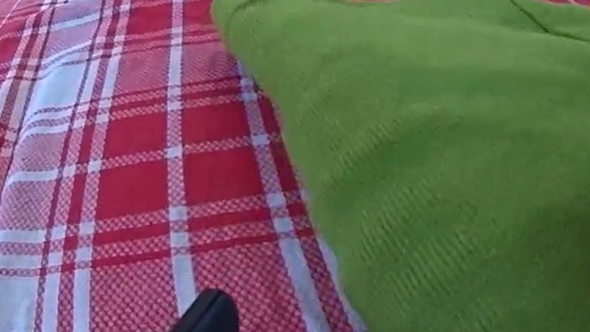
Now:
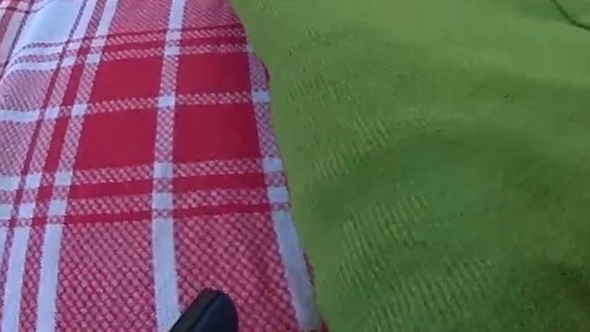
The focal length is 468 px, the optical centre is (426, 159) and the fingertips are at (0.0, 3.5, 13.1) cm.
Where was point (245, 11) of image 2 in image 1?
[244, 57]
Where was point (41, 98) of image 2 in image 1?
[57, 158]
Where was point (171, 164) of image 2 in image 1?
[185, 207]
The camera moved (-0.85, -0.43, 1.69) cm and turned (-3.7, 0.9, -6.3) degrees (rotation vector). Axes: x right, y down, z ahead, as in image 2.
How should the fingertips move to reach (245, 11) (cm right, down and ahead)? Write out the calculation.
Same point in image 1: (244, 57)
Lens distortion: too large to triangulate
Depth ≈ 18.2 cm
Right of the camera ≈ -7.7 cm
Down from the camera ≈ -6.3 cm
From the fingertips = (right, down, depth) − fingertips = (-7.7, -6.3, 18.2) − (0.0, 3.5, 13.1) = (-7.7, -9.8, 5.1) cm
Is that point where the fingertips would close? no
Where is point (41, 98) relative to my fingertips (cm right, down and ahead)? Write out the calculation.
Same point in image 1: (57, 158)
Lens distortion: too large to triangulate
Depth ≈ 15.2 cm
Right of the camera ≈ -16.9 cm
Down from the camera ≈ -2.7 cm
From the fingertips = (right, down, depth) − fingertips = (-16.9, -2.7, 15.2) − (0.0, 3.5, 13.1) = (-16.9, -6.2, 2.1) cm
Is that point where the fingertips would close? no
